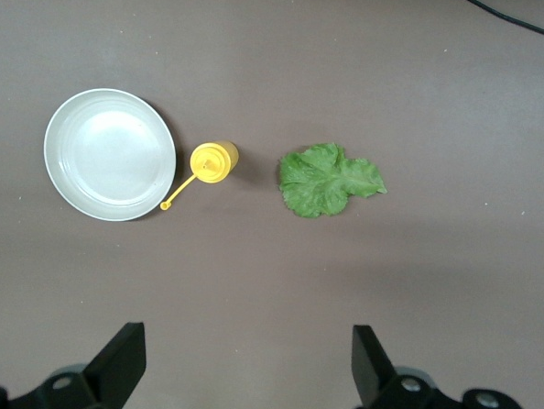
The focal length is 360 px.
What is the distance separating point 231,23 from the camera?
51.8cm

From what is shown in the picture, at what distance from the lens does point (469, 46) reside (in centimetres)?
52.2

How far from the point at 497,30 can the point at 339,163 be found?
30.3cm

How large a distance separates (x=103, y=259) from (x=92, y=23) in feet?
1.199

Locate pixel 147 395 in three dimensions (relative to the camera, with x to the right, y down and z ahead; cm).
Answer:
(-22.6, 34.7, 64.1)

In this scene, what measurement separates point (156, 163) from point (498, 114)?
0.536 metres

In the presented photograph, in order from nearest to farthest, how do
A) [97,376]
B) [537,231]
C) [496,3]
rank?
[97,376] < [496,3] < [537,231]

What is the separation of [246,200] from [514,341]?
0.530 metres

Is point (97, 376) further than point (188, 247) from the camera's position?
No

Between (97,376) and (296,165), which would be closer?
(97,376)

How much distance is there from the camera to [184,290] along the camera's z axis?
1.971 feet

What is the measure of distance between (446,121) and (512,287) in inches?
12.11

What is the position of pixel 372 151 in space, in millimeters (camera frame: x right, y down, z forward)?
(157, -82, 553)

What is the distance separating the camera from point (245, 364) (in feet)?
2.058

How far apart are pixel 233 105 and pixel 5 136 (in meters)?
0.362

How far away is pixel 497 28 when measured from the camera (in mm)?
517

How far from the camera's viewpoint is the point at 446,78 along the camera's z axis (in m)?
0.531

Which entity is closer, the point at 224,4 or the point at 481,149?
the point at 224,4

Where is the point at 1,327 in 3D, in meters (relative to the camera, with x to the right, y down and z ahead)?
(-0.472, 0.215, 0.616)

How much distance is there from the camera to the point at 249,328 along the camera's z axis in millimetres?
614

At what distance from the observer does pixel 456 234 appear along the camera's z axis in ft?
1.893

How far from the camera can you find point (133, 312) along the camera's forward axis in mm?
609

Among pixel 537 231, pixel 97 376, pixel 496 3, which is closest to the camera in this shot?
pixel 97 376
